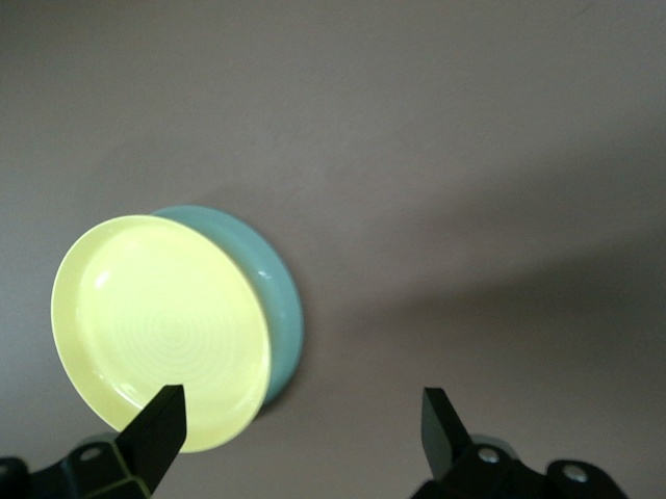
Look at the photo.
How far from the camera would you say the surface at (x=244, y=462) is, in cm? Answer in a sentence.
The surface at (x=244, y=462) is at a depth of 34.4 centimetres.
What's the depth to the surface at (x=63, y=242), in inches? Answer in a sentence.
The estimated depth of the surface at (x=63, y=242) from the camera is 13.8 inches.
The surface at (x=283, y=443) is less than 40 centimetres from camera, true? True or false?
True
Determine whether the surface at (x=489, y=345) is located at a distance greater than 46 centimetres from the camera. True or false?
False
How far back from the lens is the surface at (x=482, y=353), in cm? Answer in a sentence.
From the viewpoint of this photo, the surface at (x=482, y=353) is 27.7 centimetres away.
